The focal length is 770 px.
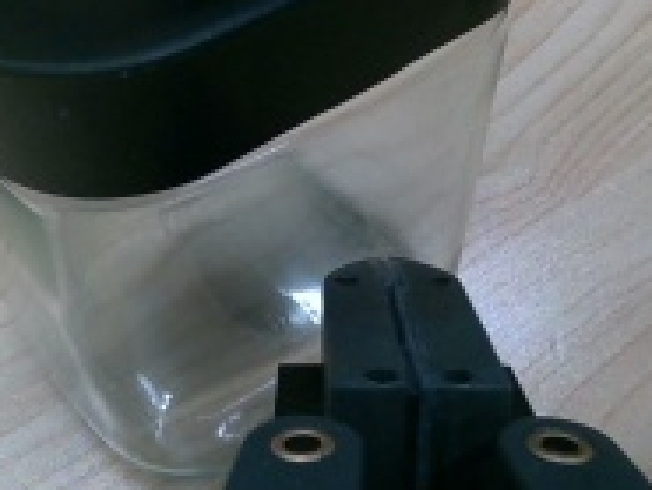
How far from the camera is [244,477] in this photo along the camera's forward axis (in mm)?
67

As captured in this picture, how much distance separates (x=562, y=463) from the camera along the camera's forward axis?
2.78 inches

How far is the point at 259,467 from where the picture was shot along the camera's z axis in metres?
0.068

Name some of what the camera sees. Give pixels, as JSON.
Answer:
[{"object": "black square collar", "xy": [163, 61]}, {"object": "clear square jar", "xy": [234, 266]}]

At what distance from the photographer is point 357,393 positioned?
80mm

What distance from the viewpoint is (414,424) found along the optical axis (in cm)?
8.1

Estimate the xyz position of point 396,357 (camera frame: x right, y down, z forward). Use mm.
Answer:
(8, 13, 87)

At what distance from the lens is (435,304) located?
0.100 meters

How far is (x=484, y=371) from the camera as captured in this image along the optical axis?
0.082 metres

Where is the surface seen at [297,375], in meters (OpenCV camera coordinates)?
(-0.004, 0.016, 0.095)

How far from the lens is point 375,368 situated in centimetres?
8.4
